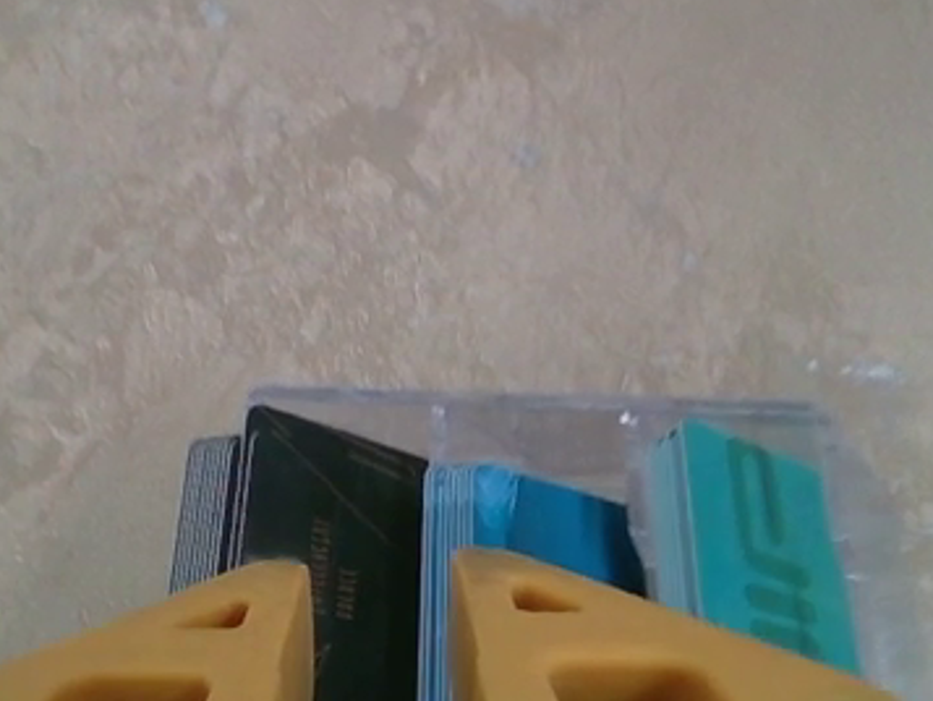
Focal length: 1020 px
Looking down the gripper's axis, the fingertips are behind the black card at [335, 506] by 0.063 metres.
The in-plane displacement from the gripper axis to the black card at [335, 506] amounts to 0.006 metres to the left and 0.045 metres down.
